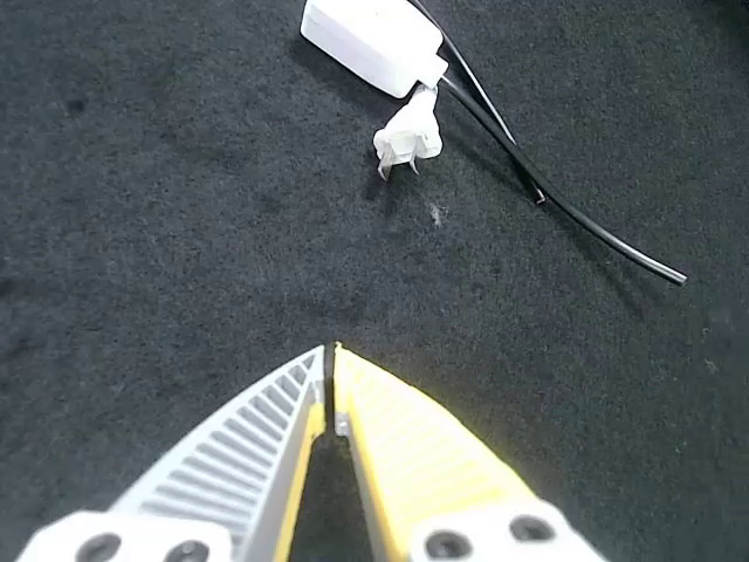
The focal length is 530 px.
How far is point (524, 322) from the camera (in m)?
0.202
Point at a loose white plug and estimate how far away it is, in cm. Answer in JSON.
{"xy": [407, 139], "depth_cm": 19.2}
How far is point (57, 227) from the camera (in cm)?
15.4
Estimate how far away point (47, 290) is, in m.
0.148
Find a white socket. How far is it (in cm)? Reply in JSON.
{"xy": [371, 46], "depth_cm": 19.7}
